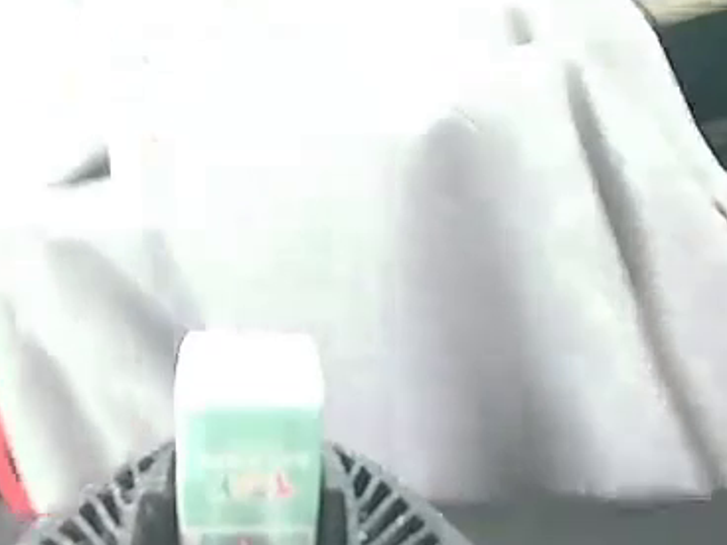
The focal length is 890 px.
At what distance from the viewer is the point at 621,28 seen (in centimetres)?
54.0

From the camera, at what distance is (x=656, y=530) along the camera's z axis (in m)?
0.46

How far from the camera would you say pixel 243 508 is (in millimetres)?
120

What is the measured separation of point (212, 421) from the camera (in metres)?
0.12

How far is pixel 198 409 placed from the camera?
0.381 feet

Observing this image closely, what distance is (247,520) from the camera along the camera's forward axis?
121 mm

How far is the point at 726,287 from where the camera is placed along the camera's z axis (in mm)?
517

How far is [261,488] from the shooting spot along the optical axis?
0.12m
